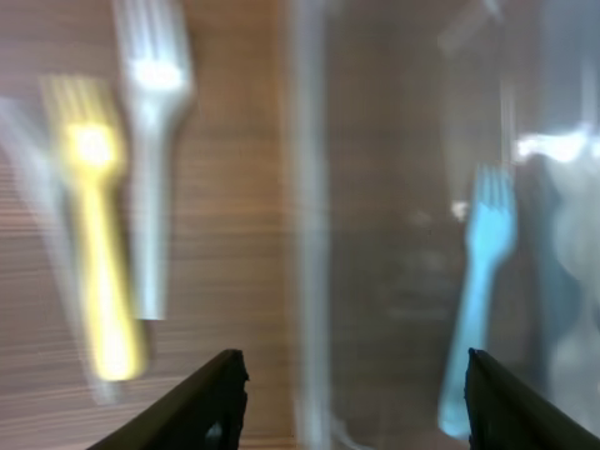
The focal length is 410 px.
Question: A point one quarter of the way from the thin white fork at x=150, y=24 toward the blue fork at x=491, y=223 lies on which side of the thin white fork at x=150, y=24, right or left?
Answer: right

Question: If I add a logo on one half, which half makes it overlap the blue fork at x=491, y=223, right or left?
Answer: right

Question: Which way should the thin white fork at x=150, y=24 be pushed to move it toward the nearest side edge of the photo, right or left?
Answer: left

